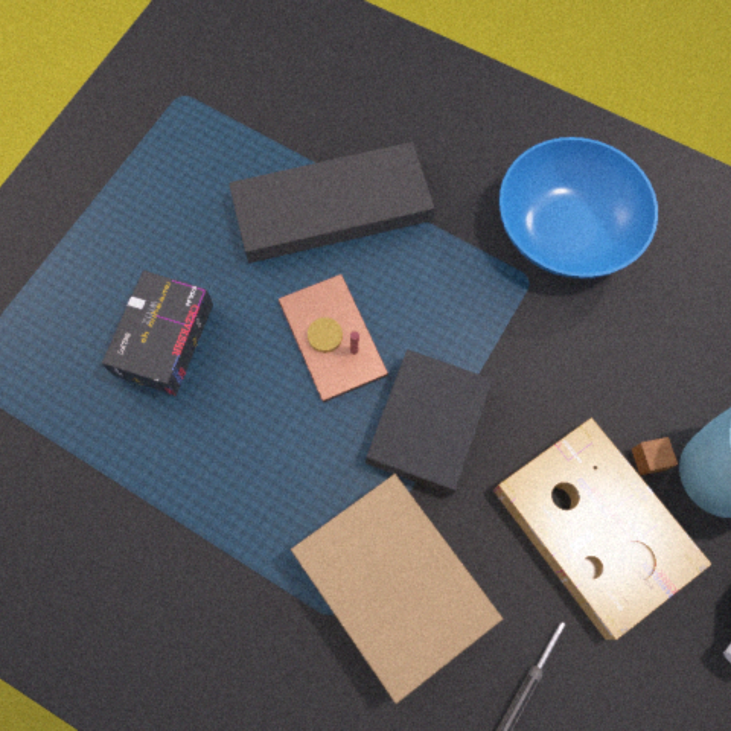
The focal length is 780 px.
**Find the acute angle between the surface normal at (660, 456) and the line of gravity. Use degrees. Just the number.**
0

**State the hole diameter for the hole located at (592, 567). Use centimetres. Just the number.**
2.0

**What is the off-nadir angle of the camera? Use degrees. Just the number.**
19

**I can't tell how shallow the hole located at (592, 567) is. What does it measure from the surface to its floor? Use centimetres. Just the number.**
1.4

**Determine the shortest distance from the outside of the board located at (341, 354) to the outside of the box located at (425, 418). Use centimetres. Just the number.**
1.0

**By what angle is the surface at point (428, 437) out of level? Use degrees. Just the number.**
0

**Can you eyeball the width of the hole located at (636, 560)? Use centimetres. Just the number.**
3.4

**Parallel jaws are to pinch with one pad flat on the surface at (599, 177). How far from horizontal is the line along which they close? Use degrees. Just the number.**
44

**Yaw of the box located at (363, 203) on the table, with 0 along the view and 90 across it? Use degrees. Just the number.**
72

